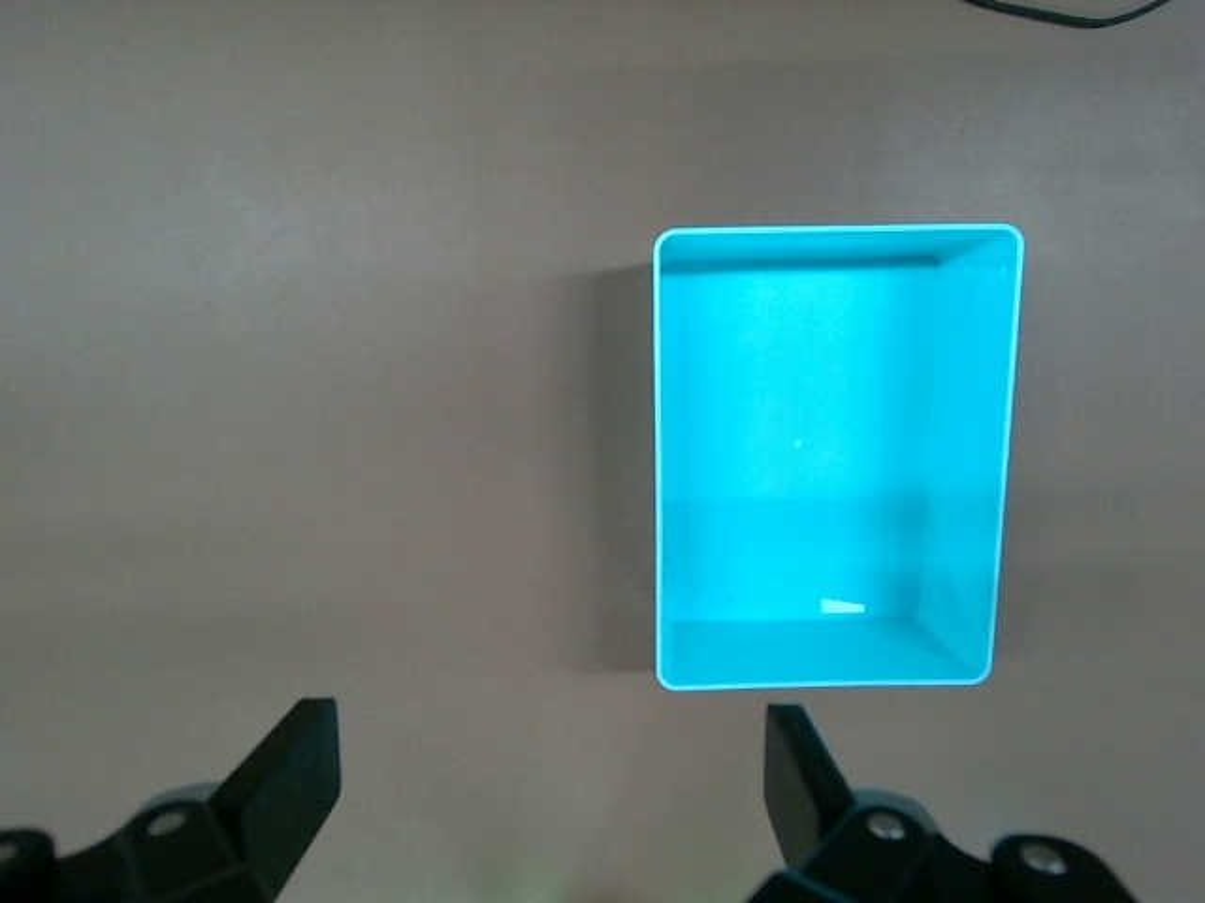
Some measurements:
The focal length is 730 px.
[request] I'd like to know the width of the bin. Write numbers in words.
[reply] two hundred fifty-one millimetres
